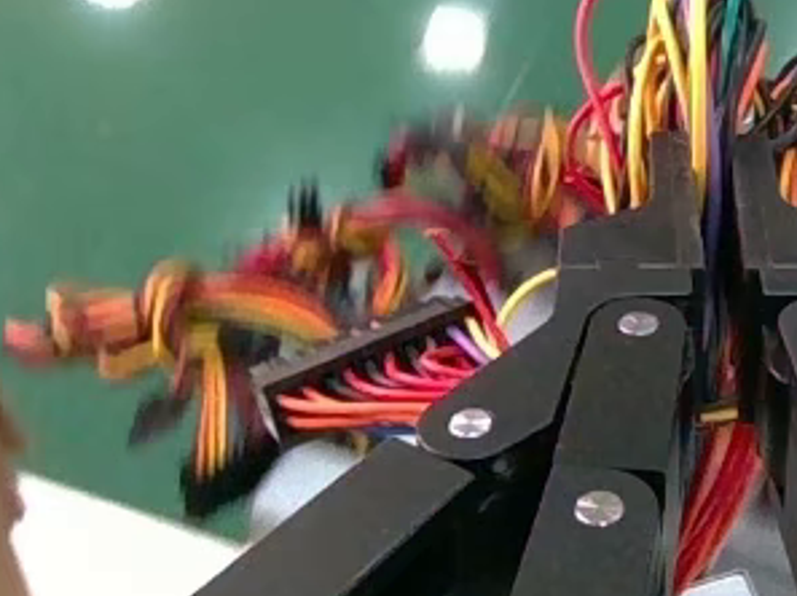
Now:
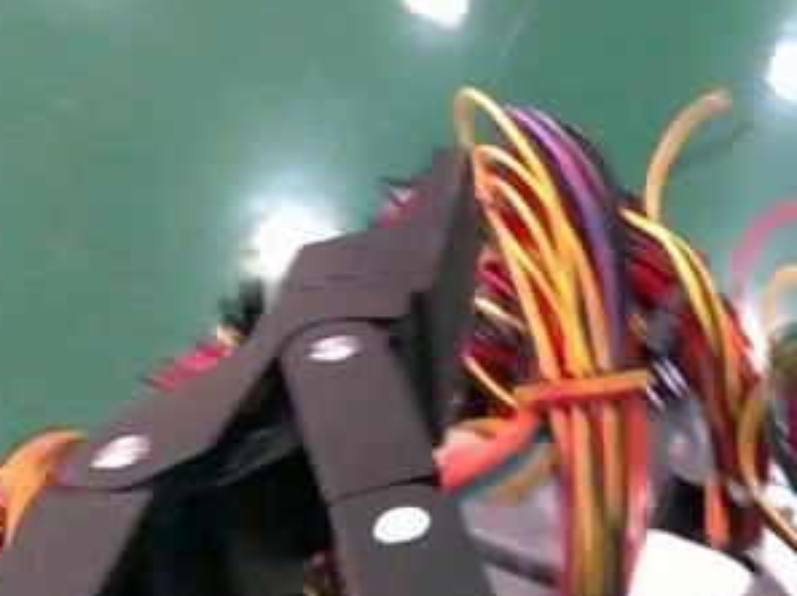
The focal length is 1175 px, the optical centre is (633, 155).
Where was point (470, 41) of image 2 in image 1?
[483, 81]
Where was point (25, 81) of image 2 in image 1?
[66, 112]
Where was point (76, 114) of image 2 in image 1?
[113, 142]
